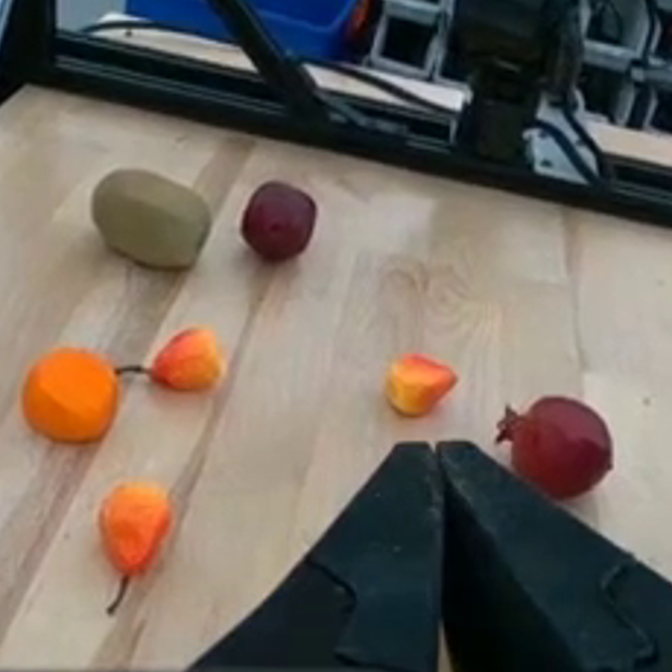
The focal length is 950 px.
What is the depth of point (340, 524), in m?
0.083
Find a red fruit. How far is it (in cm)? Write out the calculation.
Pixel: (556, 433)
Edges: (536, 402), (582, 493)
Size in the image = √((582 - 536)² + (493 - 402)²) = 102 px
Physical size ≈ 4.7 cm
Distance from the camera = focal length × physical size / size in the image = 950 × 4.7 / 102 = 43.8 cm
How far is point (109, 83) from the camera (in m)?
0.721
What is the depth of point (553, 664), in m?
0.061
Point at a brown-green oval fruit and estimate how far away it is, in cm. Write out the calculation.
Pixel: (147, 208)
Edges: (95, 196), (203, 242)
Size in the image = √((203 - 95)² + (242 - 196)²) = 117 px
Physical size ≈ 6.7 cm
Distance from the camera = focal length × physical size / size in the image = 950 × 6.7 / 117 = 54.4 cm
